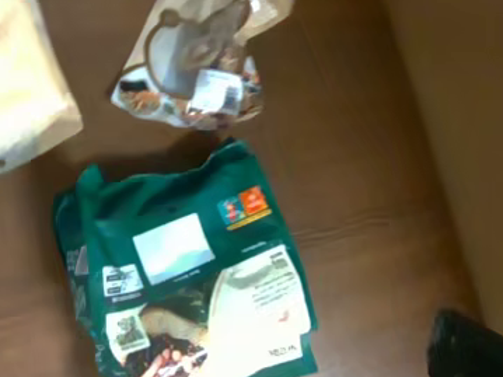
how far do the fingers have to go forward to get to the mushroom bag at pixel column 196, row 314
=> approximately 0.207 metres
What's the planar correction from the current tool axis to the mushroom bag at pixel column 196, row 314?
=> left 0.009 metres and down 0.188 metres
